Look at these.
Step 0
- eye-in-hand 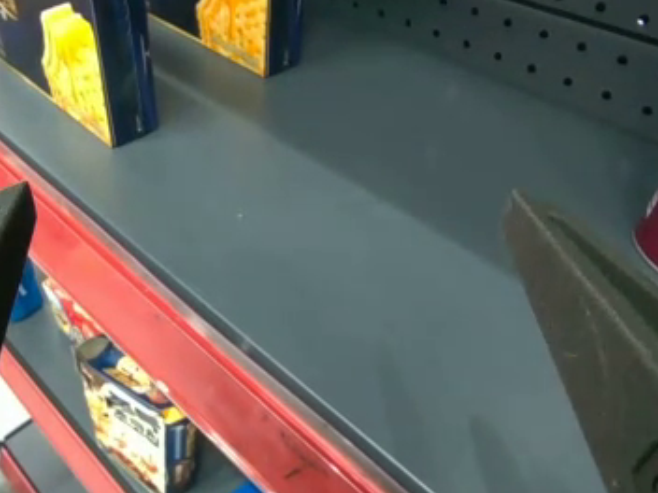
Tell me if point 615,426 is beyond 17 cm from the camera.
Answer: no
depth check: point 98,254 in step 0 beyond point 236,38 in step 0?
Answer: no
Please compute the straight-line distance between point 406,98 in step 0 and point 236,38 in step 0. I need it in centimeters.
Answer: 13.2
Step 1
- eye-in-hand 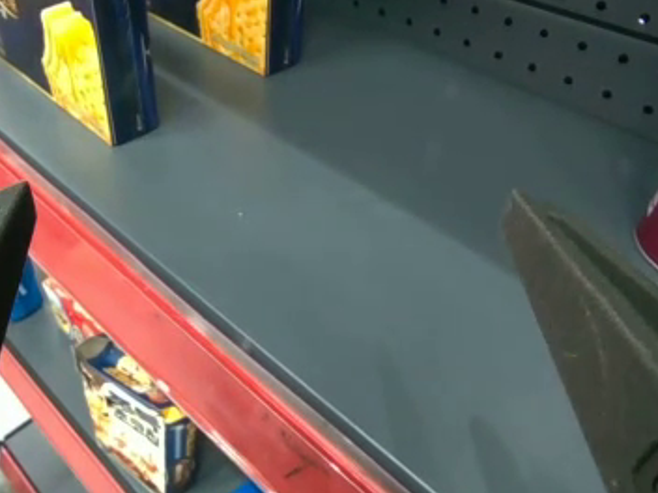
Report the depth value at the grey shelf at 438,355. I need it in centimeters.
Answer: 28.5
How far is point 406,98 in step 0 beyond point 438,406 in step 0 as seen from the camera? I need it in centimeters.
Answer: 16.6
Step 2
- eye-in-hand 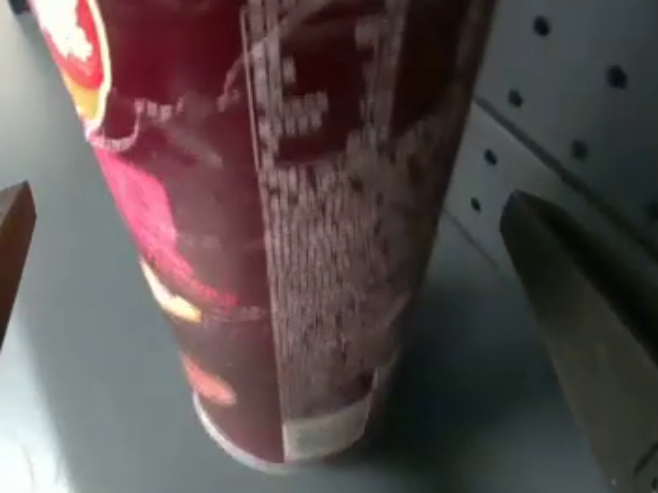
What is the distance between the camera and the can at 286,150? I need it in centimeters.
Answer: 8.2
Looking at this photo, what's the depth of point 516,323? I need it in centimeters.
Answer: 23.3
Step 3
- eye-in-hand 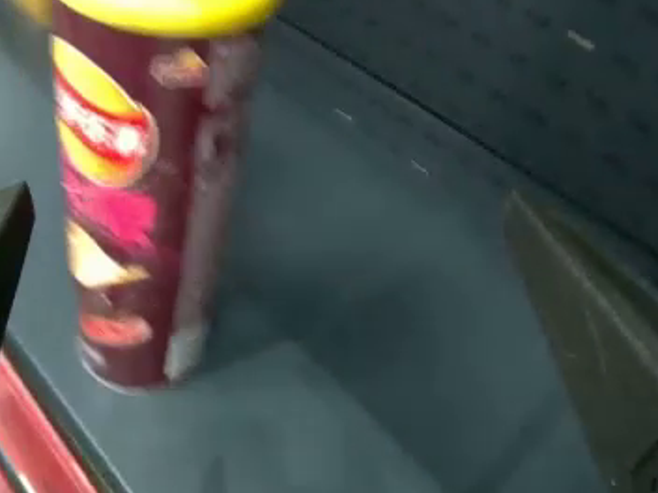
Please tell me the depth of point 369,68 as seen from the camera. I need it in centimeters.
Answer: 45.2
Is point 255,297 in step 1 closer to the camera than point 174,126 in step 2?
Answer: no
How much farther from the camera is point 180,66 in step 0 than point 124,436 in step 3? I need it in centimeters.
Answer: 14.9
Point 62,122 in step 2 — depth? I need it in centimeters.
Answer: 29.5
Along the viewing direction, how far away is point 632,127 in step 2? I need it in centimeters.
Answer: 17.1
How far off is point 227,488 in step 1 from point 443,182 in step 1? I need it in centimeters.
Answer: 40.0
